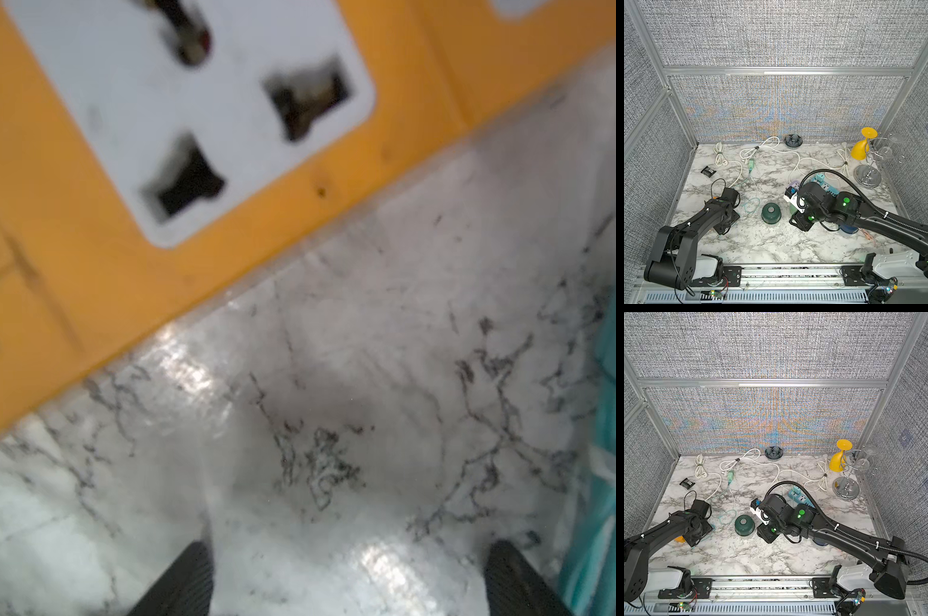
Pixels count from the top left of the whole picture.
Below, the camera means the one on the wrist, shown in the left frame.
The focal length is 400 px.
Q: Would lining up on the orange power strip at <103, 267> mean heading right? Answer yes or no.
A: no
